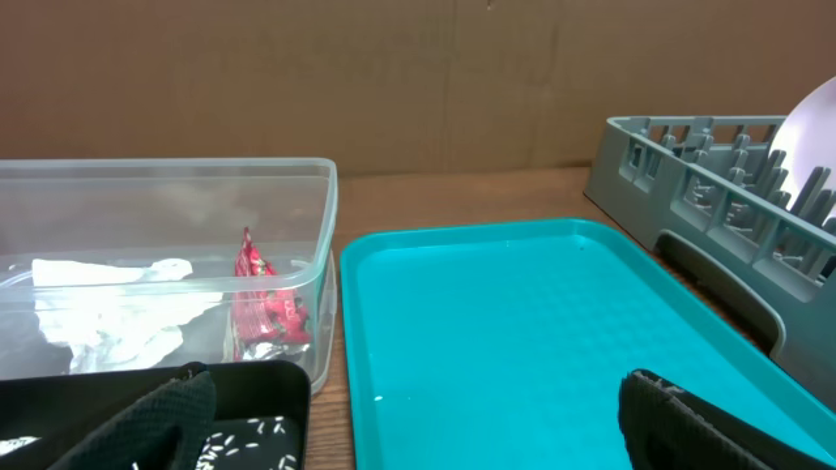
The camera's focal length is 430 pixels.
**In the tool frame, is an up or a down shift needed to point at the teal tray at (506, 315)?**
Move the gripper down.

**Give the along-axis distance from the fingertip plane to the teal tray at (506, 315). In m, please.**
It's 0.225 metres.

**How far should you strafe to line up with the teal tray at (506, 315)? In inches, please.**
Looks like 2.9 inches right.

